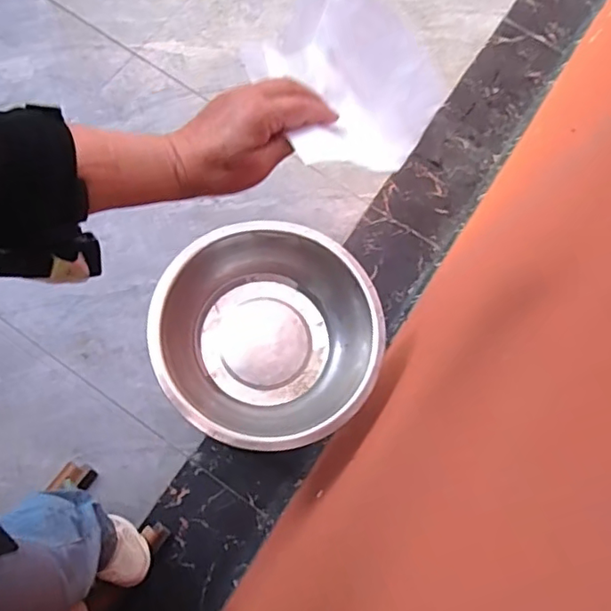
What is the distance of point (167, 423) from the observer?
1.330 meters

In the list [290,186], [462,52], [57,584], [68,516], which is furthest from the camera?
[462,52]

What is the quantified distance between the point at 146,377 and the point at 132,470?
214 mm

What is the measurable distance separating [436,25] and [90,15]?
105.5cm

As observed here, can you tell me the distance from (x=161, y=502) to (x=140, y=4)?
56.45 inches

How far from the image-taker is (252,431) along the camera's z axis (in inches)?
33.95

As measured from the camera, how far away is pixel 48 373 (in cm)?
131.3

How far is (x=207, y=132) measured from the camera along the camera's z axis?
0.392 metres

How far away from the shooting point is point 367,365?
0.908 metres

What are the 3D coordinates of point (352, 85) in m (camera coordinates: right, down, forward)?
(0.035, -0.171, 0.447)

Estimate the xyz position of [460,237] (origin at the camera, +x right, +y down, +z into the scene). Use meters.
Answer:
(0.368, -0.164, 1.413)

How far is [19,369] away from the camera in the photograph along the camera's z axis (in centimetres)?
130.4

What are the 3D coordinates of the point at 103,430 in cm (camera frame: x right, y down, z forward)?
(-47.3, 29.1, 130.3)

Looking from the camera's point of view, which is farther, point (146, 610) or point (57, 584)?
point (146, 610)

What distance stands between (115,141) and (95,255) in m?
0.081

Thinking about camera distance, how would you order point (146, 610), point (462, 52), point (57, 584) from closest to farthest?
point (57, 584), point (146, 610), point (462, 52)

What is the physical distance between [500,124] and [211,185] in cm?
147.5

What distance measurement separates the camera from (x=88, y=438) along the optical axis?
1.294 metres

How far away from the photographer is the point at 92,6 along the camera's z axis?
1.663 meters

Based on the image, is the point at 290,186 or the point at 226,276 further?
the point at 290,186

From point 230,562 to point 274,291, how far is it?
0.656m

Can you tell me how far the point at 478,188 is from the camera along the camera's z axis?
1602 millimetres

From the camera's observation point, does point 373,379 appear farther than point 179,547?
No
